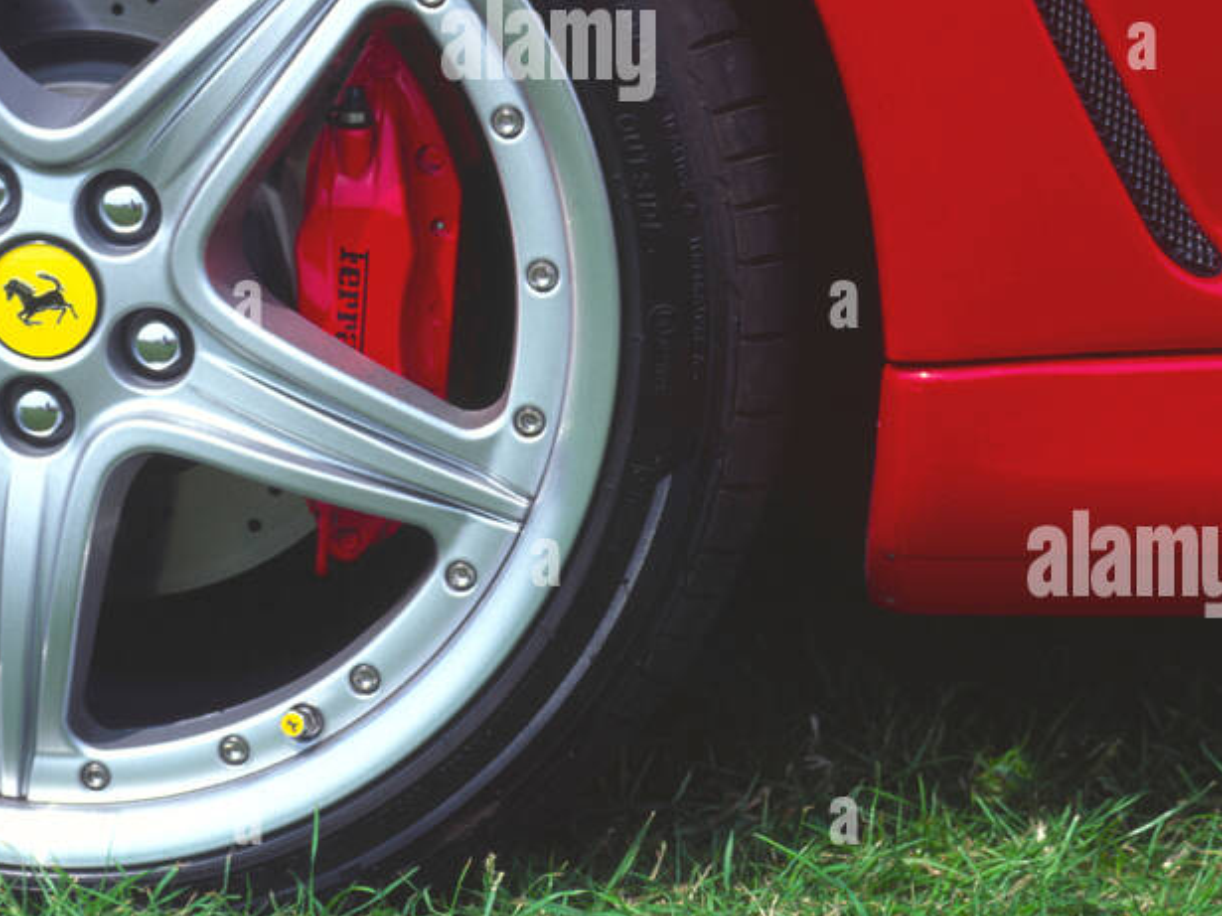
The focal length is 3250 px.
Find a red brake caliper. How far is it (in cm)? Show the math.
Position in the image: (382, 247)
Edge pixels: (356, 557), (386, 44)
Size in pixels = sqrt((386 - 356)^2 + (557 - 44)^2) = 514 px
True size ≈ 24.0 cm
Depth = focal length * true size / size in pixels = 3250 * 24.0 / 514 = 151.8 cm
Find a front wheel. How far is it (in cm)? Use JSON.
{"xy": [66, 239], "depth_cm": 146.7}
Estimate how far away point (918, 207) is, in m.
1.416
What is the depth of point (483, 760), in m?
1.480
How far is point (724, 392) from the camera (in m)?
1.453
